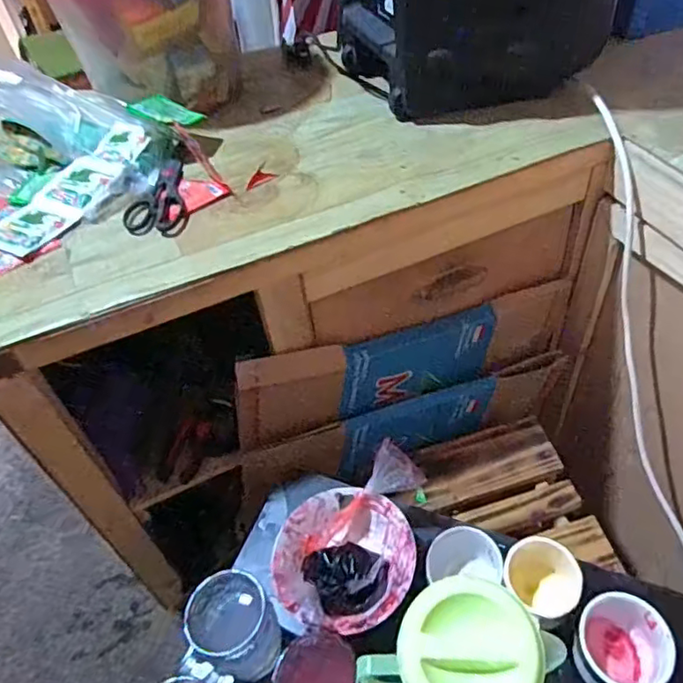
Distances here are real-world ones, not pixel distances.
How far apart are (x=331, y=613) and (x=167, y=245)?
1.427 ft

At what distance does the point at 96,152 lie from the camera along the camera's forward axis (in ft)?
2.53

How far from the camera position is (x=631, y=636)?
62.0cm

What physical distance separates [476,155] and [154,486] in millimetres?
632

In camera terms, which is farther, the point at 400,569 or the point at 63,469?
the point at 63,469

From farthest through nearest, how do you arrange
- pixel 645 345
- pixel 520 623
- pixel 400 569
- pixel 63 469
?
1. pixel 645 345
2. pixel 63 469
3. pixel 400 569
4. pixel 520 623

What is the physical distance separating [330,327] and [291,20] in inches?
31.72

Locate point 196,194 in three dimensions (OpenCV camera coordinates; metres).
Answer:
(-0.175, -0.181, 0.726)

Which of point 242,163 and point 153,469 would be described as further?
point 153,469

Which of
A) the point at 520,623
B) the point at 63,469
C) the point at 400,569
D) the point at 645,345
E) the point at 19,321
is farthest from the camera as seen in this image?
the point at 645,345

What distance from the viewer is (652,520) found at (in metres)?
0.99

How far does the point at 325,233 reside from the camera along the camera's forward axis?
0.66 metres

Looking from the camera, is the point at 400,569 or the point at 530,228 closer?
the point at 400,569

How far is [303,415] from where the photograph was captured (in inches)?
31.72

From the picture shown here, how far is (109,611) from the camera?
59.96 inches

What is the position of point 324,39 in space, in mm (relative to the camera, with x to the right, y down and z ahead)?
(-29, -535, 1018)

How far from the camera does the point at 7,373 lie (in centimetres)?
61.0

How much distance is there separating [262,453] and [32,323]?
0.34 metres

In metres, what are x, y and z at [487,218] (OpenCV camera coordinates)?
(0.190, -0.160, 0.745)

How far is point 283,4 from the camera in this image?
3.948ft

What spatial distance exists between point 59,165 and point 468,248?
54.1 cm

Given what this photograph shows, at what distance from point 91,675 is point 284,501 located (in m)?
1.02

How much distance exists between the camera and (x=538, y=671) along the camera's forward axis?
447mm
